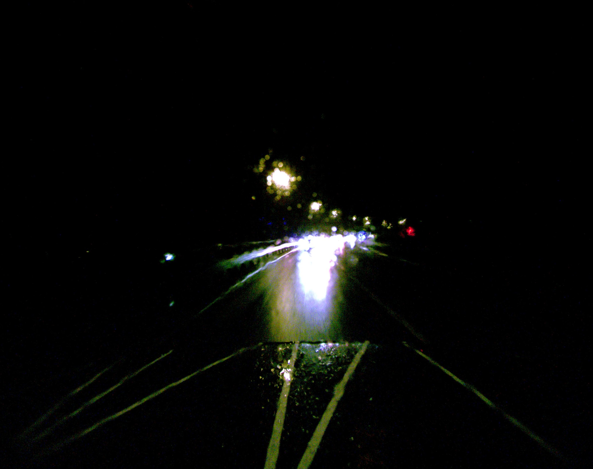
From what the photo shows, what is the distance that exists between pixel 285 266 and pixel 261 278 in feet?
10.7

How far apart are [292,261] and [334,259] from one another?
9.00 feet

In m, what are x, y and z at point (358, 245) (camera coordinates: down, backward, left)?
(1.24, -29.68, -8.62)

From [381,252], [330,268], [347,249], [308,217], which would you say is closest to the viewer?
[330,268]

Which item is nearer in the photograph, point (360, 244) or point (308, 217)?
point (360, 244)

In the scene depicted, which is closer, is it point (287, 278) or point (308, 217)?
point (287, 278)

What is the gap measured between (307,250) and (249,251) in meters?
6.08

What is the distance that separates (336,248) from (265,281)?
56.0 ft

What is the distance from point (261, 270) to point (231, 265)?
8.18 ft

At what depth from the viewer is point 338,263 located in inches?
471

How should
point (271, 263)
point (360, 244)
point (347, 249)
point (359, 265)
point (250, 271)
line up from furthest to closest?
point (360, 244), point (347, 249), point (271, 263), point (359, 265), point (250, 271)

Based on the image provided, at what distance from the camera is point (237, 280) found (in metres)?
7.50

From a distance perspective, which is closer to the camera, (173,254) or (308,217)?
(173,254)

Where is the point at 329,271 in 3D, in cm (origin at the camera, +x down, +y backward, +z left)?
(160, -969, -146)

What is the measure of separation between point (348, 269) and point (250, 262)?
4.58m

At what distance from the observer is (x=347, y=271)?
30.4 feet

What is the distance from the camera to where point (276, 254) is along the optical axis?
18004 millimetres

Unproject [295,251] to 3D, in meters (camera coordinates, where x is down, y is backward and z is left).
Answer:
(1.50, -21.45, 0.27)

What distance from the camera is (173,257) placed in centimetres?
787

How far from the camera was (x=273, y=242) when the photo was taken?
90.1 feet

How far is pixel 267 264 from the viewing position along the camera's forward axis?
1211 cm

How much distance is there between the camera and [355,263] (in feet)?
39.6

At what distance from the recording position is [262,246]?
22.8 metres
